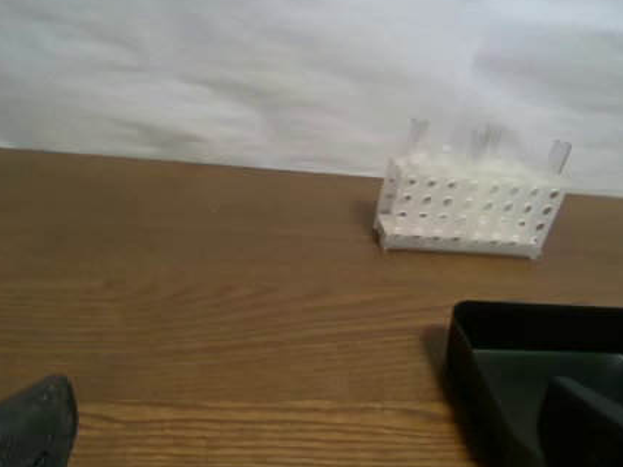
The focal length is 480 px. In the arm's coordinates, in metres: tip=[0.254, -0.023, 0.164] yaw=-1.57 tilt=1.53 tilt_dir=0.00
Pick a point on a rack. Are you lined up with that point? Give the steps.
Rack: at (472, 210)
Going straight down, the gripper lands: below the picture
Offset right in the picture ≈ 0.180 m
Offset up in the picture ≈ 0.377 m
Picture right, in the arm's axes = (cos(yaw), sin(yaw)) = (cos(-1.57), sin(-1.57)) = (0.001, -1.000)
Picture up, in the arm's axes = (-sin(yaw), cos(yaw)) = (1.000, 0.001)
Move = offset right × picture right + offset up × picture up = 0.180 × (0.001, -1.000) + 0.377 × (1.000, 0.001) = (0.377, -0.180) m
Goal = tip + move = (0.254, -0.023) + (0.377, -0.180) = (0.631, -0.203) m
Length of the move = √(0.377² + (-0.180)²) = 0.418 m
Lined up (within 0.02 m)? 0.418 ≥ 0.02, so no
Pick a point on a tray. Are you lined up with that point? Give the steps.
Tray: at (578, 350)
Going straight down, the gripper lands: below the picture
Offset right in the picture ≈ 0.241 m
Offset up in the picture ≈ 0.230 m
Picture right, in the arm's axes = (cos(yaw), sin(yaw)) = (cos(-1.57), sin(-1.57)) = (0.001, -1.000)
Picture up, in the arm's axes = (-sin(yaw), cos(yaw)) = (1.000, 0.001)
Move = offset right × picture right + offset up × picture up = 0.241 × (0.001, -1.000) + 0.230 × (1.000, 0.001) = (0.230, -0.241) m
Goal = tip + move = (0.254, -0.023) + (0.230, -0.241) = (0.484, -0.264) m
Length of the move = √(0.230² + (-0.241)²) = 0.333 m
Lined up (within 0.02 m)? 0.333 ≥ 0.02, so no
